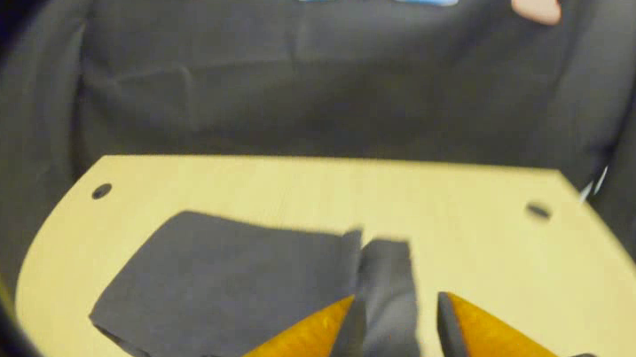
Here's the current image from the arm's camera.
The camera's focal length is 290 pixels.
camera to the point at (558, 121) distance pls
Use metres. 0.566 m.
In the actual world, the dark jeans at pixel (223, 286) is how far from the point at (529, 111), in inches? 31.4 in.
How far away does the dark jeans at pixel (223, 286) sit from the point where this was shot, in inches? 10.0 in.
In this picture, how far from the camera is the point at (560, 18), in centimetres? 41.3 cm.
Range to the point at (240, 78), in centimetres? 71.8 cm.
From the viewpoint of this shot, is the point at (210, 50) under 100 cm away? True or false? True.
